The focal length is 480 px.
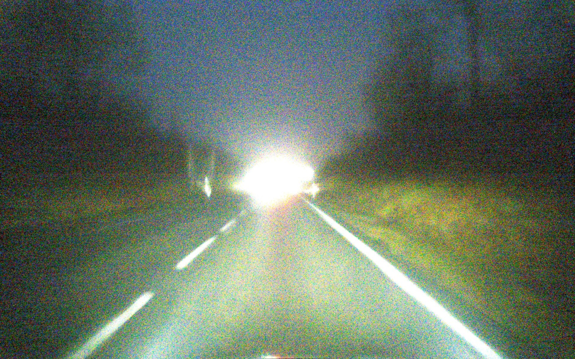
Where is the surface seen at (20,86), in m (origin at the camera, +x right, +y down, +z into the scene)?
(-14.04, -4.46, 24.99)

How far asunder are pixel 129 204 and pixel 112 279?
2001 cm

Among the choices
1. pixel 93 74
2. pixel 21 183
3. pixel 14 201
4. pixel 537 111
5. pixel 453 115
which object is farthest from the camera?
pixel 93 74

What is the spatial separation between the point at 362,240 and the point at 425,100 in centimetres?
1995

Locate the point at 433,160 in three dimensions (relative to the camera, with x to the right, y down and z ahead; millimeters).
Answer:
(7432, -801, 25470)

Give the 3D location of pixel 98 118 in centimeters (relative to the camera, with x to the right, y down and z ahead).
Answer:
(-1117, -321, 2787)

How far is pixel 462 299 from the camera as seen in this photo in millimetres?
6353

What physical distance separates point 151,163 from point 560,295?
3835cm

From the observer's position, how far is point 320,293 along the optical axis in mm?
6608

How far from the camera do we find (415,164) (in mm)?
28221

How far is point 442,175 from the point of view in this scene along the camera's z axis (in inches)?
956

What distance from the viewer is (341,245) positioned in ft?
37.8

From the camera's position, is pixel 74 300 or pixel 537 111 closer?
pixel 74 300

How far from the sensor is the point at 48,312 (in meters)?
5.56

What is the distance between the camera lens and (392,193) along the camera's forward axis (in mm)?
28432

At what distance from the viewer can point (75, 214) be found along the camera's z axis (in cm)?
1880

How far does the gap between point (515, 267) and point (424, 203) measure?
11.6m

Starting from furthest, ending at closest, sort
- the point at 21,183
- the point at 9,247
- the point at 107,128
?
1. the point at 107,128
2. the point at 21,183
3. the point at 9,247

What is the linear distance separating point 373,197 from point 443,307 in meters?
27.5

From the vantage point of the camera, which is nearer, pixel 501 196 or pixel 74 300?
pixel 74 300

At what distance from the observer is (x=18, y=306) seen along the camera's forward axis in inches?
230

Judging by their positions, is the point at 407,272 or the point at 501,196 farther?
the point at 501,196

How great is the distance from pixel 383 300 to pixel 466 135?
787 inches
